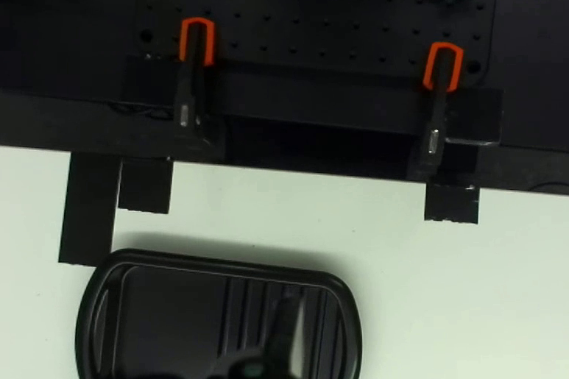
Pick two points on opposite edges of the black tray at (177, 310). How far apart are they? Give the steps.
True span ≈ 25.6 cm
Edge pixels: (76, 333), (357, 315)
Span in the image = √((357 − 76)² + (333 − 315)²) = 282 px
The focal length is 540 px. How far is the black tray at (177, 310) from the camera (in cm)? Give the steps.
Depth = focal length × true span ÷ span in the image = 540 × 25.6 ÷ 282 = 49.0 cm
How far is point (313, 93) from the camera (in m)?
0.47
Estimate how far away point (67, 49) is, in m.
0.48
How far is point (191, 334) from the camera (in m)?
0.52
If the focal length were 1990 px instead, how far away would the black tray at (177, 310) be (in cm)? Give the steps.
Depth = focal length × true span ÷ span in the image = 1990 × 25.6 ÷ 282 = 180.7 cm
